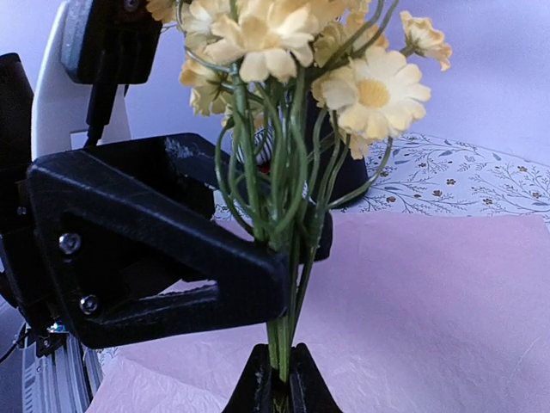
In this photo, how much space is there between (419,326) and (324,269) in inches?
5.36

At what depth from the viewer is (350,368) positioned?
0.779 ft

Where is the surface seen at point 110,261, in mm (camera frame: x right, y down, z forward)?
(-53, 18, 82)

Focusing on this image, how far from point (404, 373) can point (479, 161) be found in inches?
15.44

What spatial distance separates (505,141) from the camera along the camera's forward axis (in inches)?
15.97

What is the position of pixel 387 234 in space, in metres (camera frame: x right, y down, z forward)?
(0.145, 0.038, 0.363)

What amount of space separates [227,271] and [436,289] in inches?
11.41

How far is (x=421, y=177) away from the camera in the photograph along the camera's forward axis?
43.8cm

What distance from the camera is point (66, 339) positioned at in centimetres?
35.3

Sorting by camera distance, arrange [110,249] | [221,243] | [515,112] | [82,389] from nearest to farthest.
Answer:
[221,243]
[110,249]
[82,389]
[515,112]

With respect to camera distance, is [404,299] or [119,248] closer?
[119,248]

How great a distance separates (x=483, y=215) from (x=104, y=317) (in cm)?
42.1

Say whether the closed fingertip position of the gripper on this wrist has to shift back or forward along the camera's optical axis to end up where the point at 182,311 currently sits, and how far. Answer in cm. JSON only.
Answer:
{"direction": "back", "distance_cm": 2.4}

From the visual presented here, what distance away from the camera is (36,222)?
0.07 meters

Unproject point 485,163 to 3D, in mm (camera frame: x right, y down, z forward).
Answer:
(361, -71, 414)

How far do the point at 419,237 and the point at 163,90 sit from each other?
0.63 m

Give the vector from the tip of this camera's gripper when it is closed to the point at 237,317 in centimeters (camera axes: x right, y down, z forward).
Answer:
(-1.1, -2.5, -2.7)

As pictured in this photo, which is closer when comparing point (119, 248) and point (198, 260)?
point (198, 260)

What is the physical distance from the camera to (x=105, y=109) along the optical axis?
4.07 inches

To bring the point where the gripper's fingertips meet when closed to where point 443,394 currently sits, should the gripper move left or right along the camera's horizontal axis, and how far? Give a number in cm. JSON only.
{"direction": "right", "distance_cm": 14.2}

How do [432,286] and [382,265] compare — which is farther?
[382,265]

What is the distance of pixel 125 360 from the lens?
304 millimetres

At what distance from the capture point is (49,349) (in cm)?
33.1

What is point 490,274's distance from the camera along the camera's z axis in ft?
0.85

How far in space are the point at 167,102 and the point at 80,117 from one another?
2.039ft

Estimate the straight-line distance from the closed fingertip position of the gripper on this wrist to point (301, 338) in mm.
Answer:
206

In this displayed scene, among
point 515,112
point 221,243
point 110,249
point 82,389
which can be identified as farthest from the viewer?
point 515,112
